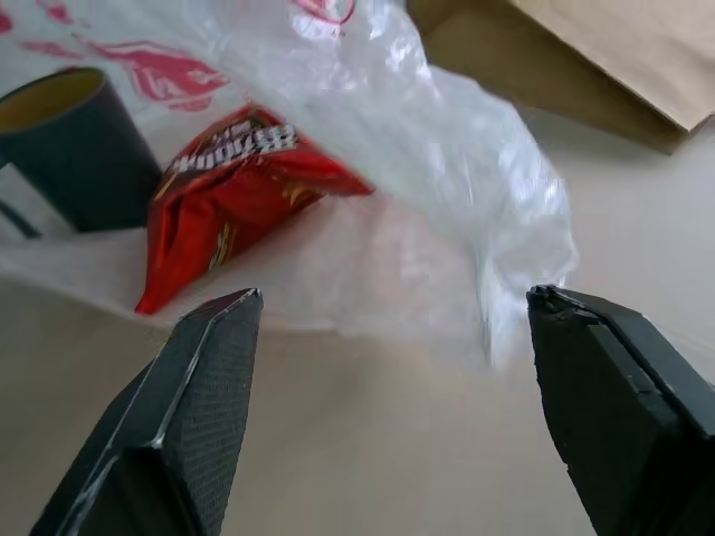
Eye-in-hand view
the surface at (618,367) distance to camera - 6.5 centimeters
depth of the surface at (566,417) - 8.0 centimeters
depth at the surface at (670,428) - 5.7 centimeters
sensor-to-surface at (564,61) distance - 27.1 centimeters
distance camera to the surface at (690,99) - 24.7 centimeters
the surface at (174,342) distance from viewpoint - 7.2 centimeters
